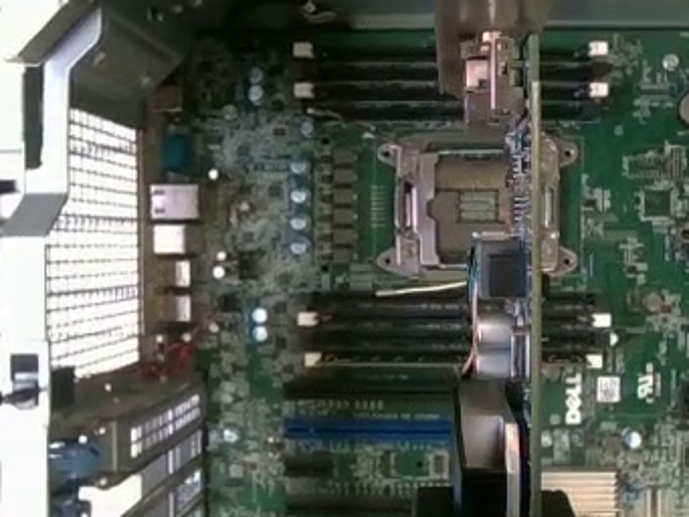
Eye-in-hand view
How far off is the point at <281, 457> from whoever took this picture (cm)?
Somewhere near 42.4 cm.

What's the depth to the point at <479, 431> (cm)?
The point at <479, 431> sits about 14.9 cm away.

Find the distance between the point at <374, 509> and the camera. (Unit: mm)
Looks like 415 mm.

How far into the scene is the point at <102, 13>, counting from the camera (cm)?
Close to 29.6 cm.

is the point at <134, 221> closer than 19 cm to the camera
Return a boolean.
False

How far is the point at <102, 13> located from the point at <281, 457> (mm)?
About 237 mm apart.

